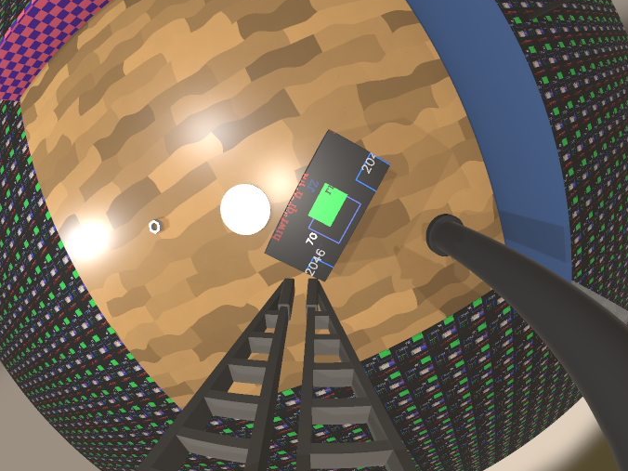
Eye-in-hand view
Estimate the camera's range to pixel column 376, row 225. Report lengths in inches. Number only.
20.9
The box @ column 326, row 205 and the coaster @ column 245, row 209: which of them is farther from the lens?
coaster
Give me the depth of the nut @ column 152, row 226. Report lengths in inches. Number only.
19.8
Camera-to-pixel column 21, row 214 range in inches? Number only.
47.8
Based on this photo, what's the distance between the box @ column 326, row 205 and the nut @ column 152, row 226 in inches? Number only.
14.4
What's the distance to pixel column 191, row 282 from the camera position in inches? Number only.
21.3
Is pixel column 118, row 52 more in the foreground than pixel column 485, row 388?
yes
